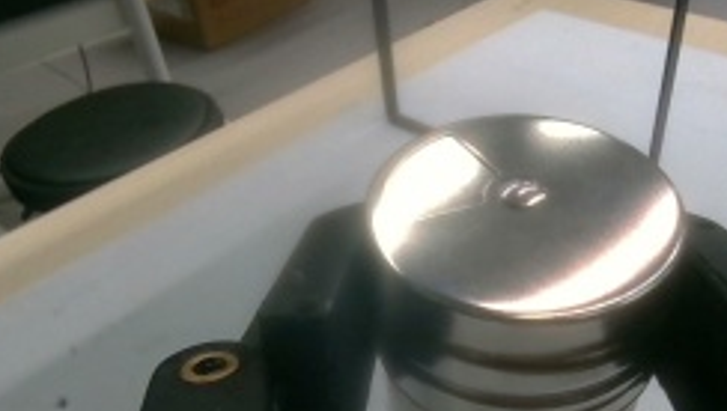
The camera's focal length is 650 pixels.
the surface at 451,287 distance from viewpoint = 6.1cm.
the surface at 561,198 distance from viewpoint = 6.8cm.
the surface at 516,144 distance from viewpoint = 7.6cm.
